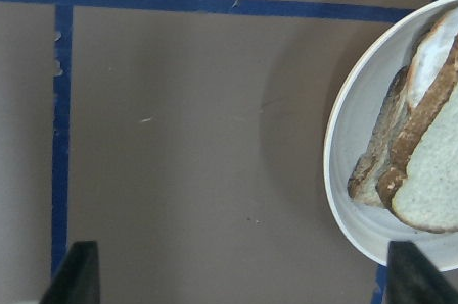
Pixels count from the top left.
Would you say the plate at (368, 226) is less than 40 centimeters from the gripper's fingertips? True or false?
true
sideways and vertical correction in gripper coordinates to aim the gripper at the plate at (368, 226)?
10.4 centimeters right; 6.4 centimeters down
